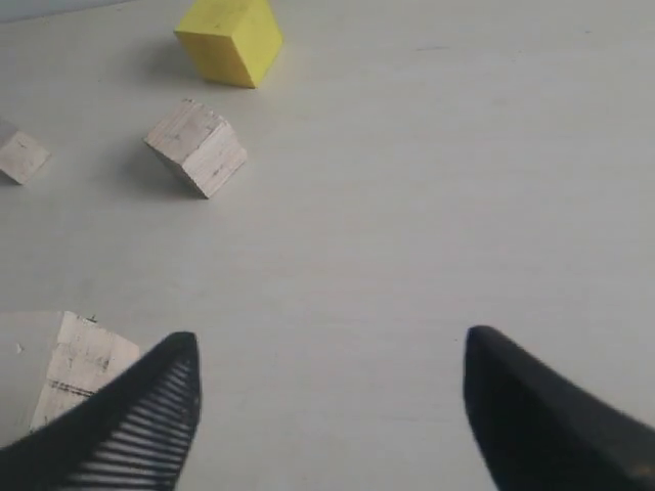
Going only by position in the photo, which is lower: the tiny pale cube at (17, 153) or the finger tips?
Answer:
The finger tips
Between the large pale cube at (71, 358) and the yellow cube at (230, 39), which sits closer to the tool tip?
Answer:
The large pale cube
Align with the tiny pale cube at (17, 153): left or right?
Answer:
Left
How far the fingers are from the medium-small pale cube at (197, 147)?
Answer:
Approximately 28.5 centimetres
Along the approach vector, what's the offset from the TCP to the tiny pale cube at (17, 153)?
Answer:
Approximately 35.5 centimetres
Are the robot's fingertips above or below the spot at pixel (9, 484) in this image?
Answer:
Above
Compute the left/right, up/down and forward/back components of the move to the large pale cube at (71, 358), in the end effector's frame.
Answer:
14.5 centimetres to the left, 9.9 centimetres down and 14.7 centimetres forward
